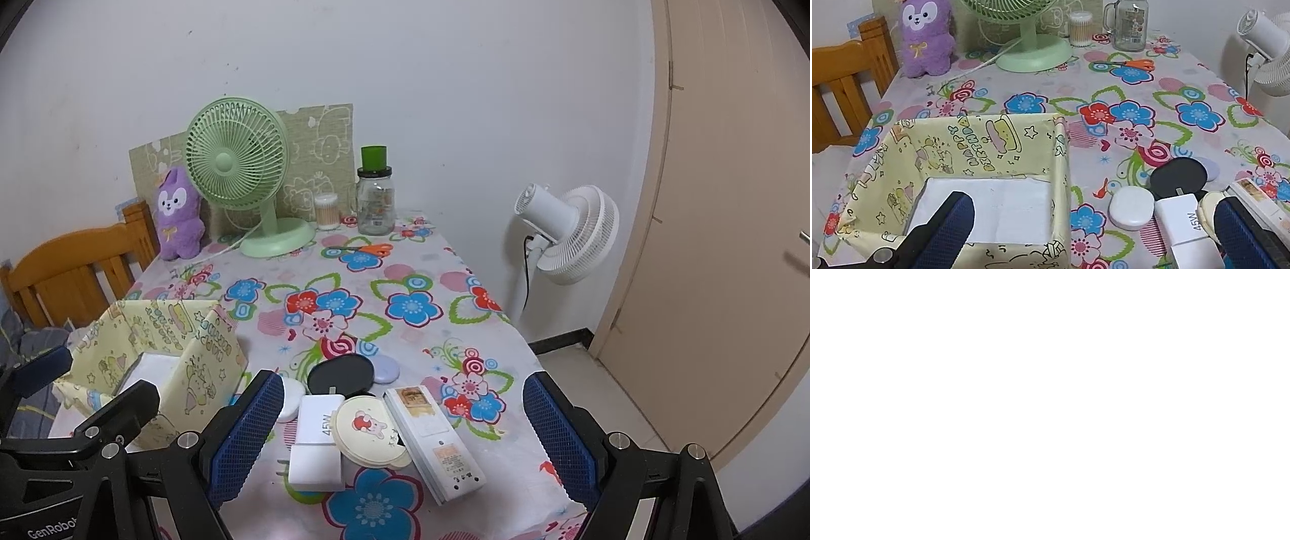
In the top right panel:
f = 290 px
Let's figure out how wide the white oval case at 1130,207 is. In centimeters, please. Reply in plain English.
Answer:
Side to side, the width of the white oval case at 1130,207 is about 4.7 cm.
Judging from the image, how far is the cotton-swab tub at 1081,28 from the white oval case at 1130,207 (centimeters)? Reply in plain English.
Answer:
As the crow flies, the cotton-swab tub at 1081,28 to the white oval case at 1130,207 is 48.2 cm.
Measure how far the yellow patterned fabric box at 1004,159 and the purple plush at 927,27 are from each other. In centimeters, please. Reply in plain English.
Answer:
The estimated distance from the purple plush at 927,27 to the yellow patterned fabric box at 1004,159 is 40.9 cm.
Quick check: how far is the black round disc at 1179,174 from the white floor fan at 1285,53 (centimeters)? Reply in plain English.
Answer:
Measured point to point, the black round disc at 1179,174 and the white floor fan at 1285,53 are 65.5 cm apart.
